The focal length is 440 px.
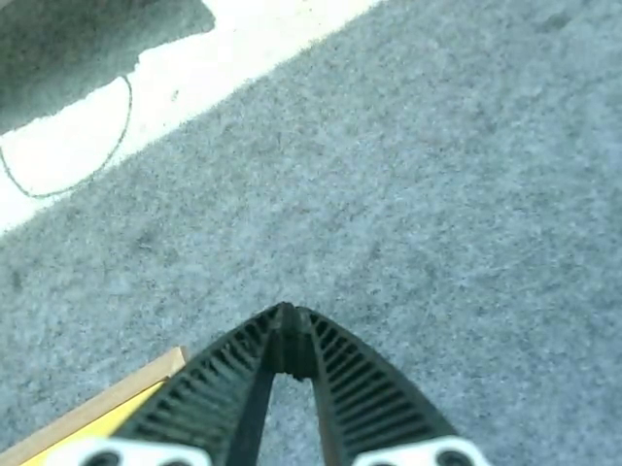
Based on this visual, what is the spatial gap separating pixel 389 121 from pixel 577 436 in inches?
5.61

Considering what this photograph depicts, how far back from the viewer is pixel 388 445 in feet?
0.26

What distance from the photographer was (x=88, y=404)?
0.20 meters

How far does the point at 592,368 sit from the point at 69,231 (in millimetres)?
251

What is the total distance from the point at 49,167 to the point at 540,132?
262 millimetres

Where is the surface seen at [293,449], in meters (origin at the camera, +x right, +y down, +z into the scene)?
(-0.012, 0.084, 0.172)

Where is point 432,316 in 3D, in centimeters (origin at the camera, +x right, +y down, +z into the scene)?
(4.3, 3.2, 17.0)

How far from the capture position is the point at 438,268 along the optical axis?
0.17 meters

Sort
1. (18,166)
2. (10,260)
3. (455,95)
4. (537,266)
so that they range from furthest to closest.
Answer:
(18,166) > (10,260) > (455,95) > (537,266)

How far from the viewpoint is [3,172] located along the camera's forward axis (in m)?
0.27

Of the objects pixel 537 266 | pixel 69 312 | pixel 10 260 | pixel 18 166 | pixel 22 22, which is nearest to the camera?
pixel 537 266

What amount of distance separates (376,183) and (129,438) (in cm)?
14.2

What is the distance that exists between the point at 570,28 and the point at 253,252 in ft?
0.56

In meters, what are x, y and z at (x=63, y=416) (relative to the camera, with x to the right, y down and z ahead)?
(-0.117, 0.082, 0.197)

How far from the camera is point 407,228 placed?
0.601ft

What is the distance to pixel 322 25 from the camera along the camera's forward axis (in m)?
0.23

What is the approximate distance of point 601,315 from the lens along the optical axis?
0.503 feet

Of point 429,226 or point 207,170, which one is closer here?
point 429,226

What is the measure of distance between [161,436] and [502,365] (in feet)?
0.40

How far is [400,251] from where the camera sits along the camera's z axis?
181 millimetres

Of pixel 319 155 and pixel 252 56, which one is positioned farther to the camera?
pixel 252 56

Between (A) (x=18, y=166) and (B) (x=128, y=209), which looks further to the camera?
(A) (x=18, y=166)

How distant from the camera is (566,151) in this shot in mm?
174
